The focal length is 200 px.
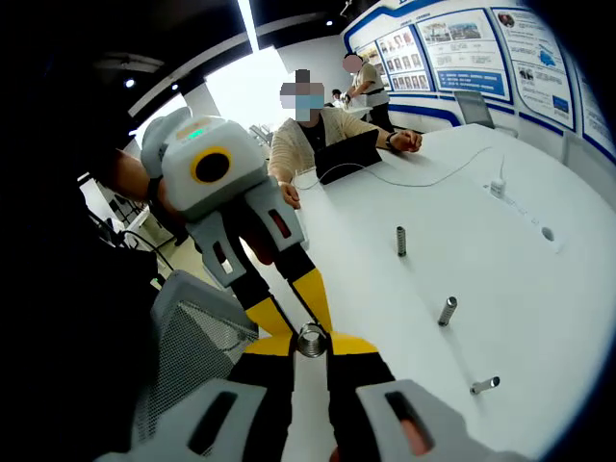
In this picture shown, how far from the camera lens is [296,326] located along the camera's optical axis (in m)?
0.290

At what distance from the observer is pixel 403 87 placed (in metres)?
2.318

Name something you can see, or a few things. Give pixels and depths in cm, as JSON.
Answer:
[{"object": "seated person", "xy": [322, 139], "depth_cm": 88.7}]

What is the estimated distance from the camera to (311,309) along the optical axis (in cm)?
12.7

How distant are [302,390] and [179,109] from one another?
32.3 centimetres

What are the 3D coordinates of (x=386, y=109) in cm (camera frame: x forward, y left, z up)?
(201.8, -92.0, 160.6)

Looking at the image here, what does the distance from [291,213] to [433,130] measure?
318.8 centimetres

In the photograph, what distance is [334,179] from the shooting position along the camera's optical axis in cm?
62.5

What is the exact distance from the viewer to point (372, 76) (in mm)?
1645

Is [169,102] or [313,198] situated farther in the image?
[169,102]

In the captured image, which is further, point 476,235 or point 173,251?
point 173,251

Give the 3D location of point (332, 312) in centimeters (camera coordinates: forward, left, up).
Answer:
(29.1, -3.1, -11.1)

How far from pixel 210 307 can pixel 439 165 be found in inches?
26.52

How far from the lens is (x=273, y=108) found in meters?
3.538

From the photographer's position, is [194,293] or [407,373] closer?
[407,373]

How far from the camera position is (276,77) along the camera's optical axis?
315.9 centimetres

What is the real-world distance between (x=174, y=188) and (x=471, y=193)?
0.531 meters

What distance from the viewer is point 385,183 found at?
0.513 meters
